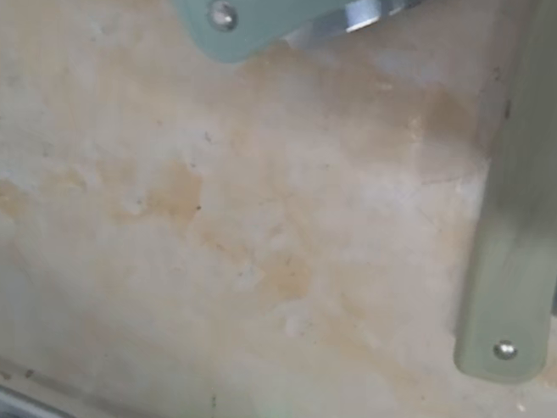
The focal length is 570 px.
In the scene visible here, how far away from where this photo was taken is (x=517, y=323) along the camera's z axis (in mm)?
132

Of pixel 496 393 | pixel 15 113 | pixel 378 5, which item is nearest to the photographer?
pixel 378 5

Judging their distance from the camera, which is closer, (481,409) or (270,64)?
(270,64)

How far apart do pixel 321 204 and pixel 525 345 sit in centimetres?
5.9

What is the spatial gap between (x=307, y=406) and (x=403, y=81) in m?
0.105

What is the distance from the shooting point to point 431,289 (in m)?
0.146

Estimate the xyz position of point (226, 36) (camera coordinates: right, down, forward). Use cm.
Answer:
(-1.0, -3.6, 12.6)

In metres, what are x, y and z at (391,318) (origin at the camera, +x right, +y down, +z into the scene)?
(0.032, 0.027, 0.156)

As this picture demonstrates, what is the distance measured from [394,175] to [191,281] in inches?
2.92

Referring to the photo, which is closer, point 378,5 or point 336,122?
point 378,5

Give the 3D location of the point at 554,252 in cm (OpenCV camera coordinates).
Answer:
(6.2, 0.9, 12.0)

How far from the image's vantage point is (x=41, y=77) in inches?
6.51

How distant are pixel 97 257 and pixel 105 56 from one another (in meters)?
0.064

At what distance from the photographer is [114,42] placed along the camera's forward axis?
0.492 ft

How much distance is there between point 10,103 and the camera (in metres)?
0.175

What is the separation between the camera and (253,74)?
13.8cm

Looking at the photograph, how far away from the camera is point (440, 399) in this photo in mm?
163

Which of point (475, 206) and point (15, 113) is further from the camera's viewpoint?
point (15, 113)

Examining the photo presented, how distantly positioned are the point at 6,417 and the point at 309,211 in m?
0.168

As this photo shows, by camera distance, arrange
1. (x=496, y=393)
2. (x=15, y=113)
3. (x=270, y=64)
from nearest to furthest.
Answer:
(x=270, y=64) → (x=496, y=393) → (x=15, y=113)

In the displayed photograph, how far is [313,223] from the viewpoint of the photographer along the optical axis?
0.152 metres

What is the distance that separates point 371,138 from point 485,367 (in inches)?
2.37

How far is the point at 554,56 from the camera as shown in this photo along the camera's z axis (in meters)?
0.100
